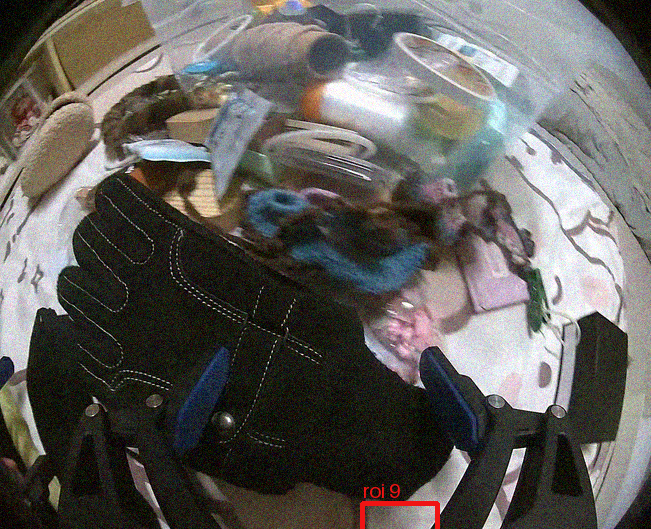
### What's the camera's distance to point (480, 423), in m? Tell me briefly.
Looks like 0.061 metres.

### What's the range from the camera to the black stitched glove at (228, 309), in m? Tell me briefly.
Close to 0.130 metres.

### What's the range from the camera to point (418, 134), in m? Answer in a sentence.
The depth is 0.167 metres.

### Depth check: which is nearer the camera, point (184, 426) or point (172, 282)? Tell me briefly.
Point (184, 426), I think.

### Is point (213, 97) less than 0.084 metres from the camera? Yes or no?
No.

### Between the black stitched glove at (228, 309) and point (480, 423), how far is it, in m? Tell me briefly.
approx 0.129 metres

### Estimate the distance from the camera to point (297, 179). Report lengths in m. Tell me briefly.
About 0.175 metres from the camera.

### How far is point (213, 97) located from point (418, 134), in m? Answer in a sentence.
That's roughly 0.220 metres.

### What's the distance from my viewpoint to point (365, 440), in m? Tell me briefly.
Approximately 0.104 metres.

